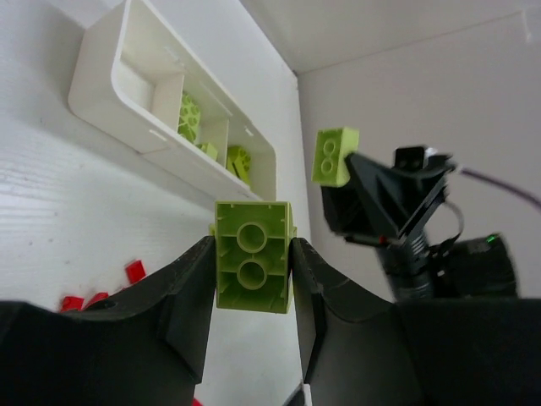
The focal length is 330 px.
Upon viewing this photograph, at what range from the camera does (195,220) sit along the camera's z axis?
0.39 metres

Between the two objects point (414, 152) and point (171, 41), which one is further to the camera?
point (414, 152)

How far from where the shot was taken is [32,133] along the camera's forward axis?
225 millimetres

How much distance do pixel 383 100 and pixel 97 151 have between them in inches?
27.83

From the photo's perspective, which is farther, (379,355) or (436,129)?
(436,129)

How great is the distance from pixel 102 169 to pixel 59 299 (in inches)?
4.20

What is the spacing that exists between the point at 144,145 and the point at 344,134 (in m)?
0.17

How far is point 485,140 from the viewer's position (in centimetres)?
70.7

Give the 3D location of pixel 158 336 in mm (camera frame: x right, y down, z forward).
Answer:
(-23, 26, 67)

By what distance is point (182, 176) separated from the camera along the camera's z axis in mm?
358

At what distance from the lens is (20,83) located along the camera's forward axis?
222 mm

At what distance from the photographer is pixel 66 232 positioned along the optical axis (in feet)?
0.79

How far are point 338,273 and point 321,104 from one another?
0.83 m

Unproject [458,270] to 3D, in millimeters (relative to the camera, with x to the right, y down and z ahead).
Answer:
(188, 63, 330)

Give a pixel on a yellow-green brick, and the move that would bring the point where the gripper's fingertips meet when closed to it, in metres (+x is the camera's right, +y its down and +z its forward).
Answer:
(252, 256), offset (-0.003, 0.004, -0.010)

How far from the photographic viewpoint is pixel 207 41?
45.4 centimetres

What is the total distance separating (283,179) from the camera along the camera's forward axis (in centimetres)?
67.2

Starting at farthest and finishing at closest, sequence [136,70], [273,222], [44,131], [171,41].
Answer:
[136,70]
[171,41]
[44,131]
[273,222]
